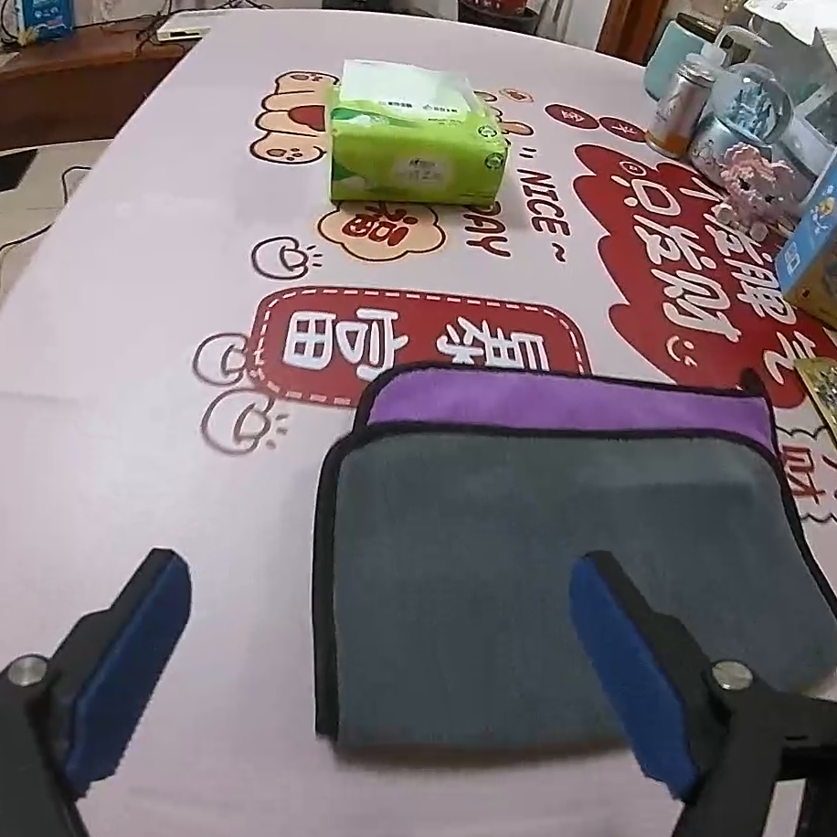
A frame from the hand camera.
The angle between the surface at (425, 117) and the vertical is 80 degrees.
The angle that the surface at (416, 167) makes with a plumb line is 2 degrees.
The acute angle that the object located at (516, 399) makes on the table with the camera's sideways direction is 0 degrees.
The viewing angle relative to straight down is 34 degrees.
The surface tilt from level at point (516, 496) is 4 degrees.
